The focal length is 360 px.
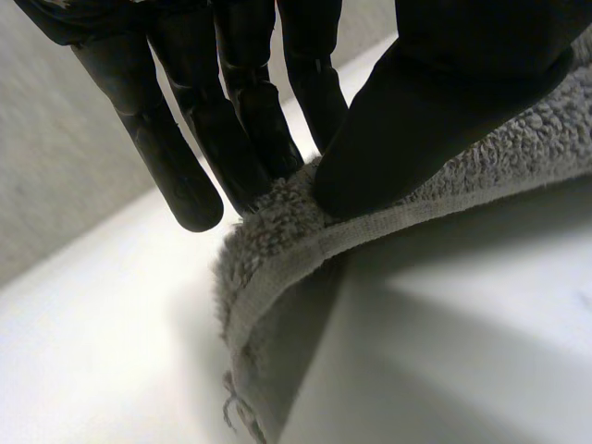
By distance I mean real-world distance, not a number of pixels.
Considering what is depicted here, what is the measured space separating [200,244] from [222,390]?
0.672 ft

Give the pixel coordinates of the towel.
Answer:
[388,222]

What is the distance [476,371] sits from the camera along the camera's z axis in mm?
237

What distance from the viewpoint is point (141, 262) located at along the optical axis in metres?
0.452

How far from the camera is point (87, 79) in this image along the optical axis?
536mm

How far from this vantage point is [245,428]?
0.814 ft

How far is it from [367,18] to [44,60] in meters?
0.643

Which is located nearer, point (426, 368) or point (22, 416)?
point (426, 368)

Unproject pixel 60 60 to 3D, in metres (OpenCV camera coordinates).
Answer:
(-0.338, -0.236, 0.515)

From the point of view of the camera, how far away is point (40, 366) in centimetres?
35.3

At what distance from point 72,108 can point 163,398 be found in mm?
454

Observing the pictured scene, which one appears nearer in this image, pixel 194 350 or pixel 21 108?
pixel 194 350

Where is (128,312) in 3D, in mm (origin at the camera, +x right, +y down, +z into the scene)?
(-178, 92, 382)

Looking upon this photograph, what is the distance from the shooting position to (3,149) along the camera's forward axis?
49.3cm

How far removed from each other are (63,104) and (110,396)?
43.0 cm

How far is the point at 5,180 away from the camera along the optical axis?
0.498m

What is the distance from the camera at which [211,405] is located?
0.269 metres

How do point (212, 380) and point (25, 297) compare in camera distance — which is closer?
point (212, 380)
